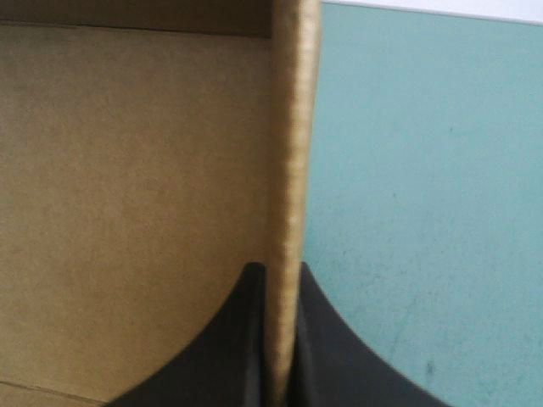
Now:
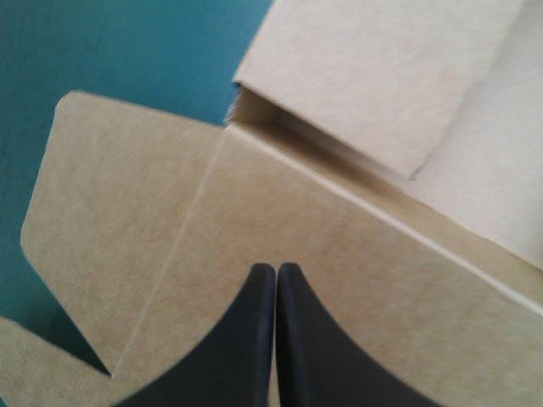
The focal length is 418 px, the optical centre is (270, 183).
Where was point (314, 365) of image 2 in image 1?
on the gripper
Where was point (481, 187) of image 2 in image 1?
out of view
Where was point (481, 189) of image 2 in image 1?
out of view
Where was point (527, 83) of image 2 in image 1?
out of view
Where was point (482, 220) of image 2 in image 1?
out of view
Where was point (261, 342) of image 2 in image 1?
on the gripper
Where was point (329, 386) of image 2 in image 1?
on the gripper
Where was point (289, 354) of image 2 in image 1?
on the gripper
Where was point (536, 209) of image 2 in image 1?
out of view
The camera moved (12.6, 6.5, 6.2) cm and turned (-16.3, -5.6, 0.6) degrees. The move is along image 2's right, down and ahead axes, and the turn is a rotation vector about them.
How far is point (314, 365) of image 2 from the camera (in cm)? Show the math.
Same point in image 1: it moves with the camera, so can't triangulate
Depth by eye ≈ 7.1 cm
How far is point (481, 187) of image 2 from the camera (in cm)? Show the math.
Same point in image 1: out of view, so can't triangulate
Depth by eye ≈ 26.9 cm
